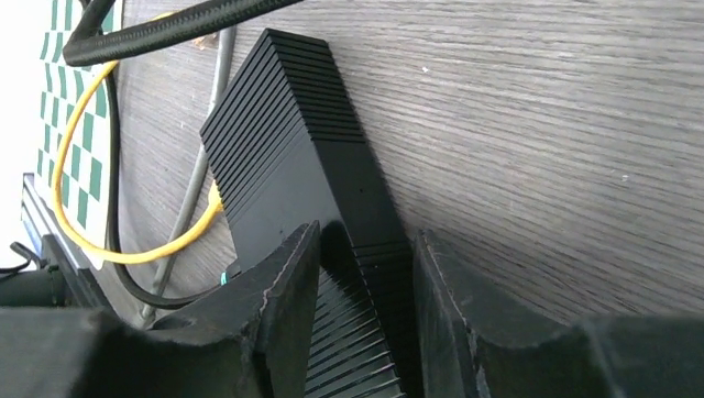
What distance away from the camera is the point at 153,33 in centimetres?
11.1

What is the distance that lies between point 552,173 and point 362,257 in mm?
59

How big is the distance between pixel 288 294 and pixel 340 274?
0.052 metres

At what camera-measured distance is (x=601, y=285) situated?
0.370ft

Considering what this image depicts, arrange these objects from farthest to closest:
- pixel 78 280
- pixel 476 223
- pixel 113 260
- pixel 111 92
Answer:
pixel 78 280
pixel 111 92
pixel 113 260
pixel 476 223

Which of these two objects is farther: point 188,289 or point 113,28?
point 113,28

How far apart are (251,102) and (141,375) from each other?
0.152 m

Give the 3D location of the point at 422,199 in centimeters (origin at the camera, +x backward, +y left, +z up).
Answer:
(-15.4, -2.3, 0.0)

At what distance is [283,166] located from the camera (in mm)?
168

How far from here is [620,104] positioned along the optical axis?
10.9 cm

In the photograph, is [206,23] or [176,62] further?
[176,62]

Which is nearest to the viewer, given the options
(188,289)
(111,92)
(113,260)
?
(188,289)

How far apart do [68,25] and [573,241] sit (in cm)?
56.9

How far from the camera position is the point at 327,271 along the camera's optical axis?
151 mm

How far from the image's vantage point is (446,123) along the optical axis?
5.79 inches

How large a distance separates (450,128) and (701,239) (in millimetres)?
72

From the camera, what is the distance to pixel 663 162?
0.102 meters

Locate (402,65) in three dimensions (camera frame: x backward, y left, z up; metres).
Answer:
(-0.161, -0.017, 0.046)

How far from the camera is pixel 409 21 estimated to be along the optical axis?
0.519ft

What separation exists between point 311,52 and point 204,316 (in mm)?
125

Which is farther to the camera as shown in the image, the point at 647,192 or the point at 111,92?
the point at 111,92

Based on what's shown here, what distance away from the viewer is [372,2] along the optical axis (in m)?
0.171

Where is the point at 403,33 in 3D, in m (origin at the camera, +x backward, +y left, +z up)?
(-0.161, -0.018, 0.057)
